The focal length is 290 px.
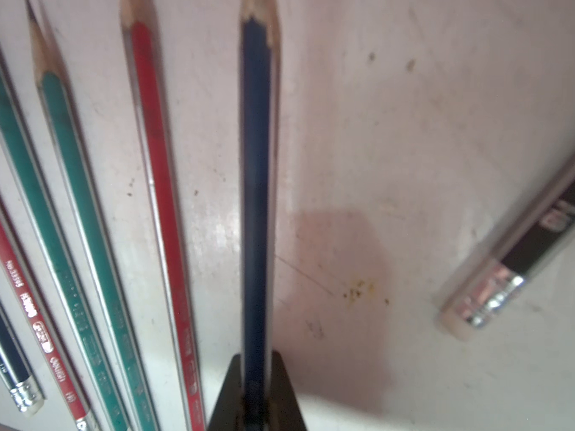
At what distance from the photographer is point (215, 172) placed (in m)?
0.078

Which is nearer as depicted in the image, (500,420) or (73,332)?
(500,420)

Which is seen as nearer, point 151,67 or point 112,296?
point 151,67

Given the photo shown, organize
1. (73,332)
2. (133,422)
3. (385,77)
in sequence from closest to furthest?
(385,77), (73,332), (133,422)

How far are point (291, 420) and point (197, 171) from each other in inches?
2.48

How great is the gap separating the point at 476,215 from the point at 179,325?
0.303ft

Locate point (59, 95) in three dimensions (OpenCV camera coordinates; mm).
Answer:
(-68, -34, 78)

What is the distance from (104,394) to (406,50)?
6.28 inches

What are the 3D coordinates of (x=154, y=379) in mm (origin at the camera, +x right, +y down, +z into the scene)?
(-56, 63, 115)

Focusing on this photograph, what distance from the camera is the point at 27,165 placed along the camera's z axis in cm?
8.9

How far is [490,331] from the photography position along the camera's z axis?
7.8 centimetres

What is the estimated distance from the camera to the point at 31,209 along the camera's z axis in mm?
92

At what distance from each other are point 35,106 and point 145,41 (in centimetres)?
4.8

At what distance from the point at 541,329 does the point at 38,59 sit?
14.8 cm

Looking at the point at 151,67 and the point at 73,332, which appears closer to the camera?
the point at 151,67

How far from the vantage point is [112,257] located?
0.321 feet

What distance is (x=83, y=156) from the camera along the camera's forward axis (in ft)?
0.280

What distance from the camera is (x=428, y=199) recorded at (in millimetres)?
69

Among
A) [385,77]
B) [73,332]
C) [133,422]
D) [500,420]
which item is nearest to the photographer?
[385,77]

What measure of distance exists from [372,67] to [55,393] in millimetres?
197

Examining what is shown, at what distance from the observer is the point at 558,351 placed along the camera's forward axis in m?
0.076

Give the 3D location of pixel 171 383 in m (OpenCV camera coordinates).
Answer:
(-0.048, 0.064, 0.114)

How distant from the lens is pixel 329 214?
0.248 ft
